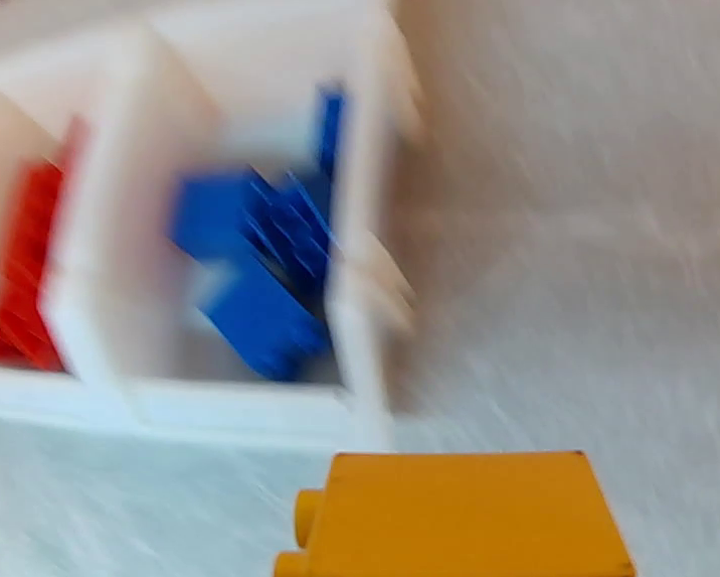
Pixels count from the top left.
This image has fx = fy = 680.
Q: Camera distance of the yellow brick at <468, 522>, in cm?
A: It's roughly 7 cm from the lens.
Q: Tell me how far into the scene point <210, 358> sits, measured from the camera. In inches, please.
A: Roughly 12 in from the viewpoint.
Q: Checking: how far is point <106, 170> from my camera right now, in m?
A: Approximately 0.26 m.
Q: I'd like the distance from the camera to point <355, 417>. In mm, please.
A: Maybe 234 mm.
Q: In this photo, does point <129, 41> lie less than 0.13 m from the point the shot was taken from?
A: no
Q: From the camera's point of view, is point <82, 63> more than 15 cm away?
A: yes
